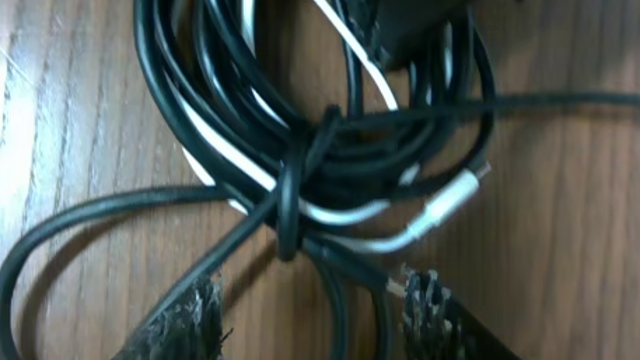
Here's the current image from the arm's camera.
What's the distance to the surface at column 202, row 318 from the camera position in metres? Somewhere near 0.084 m.
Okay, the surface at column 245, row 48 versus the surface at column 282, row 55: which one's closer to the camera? The surface at column 245, row 48, it seems.
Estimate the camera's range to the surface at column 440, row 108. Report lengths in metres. 0.148 m from the camera.
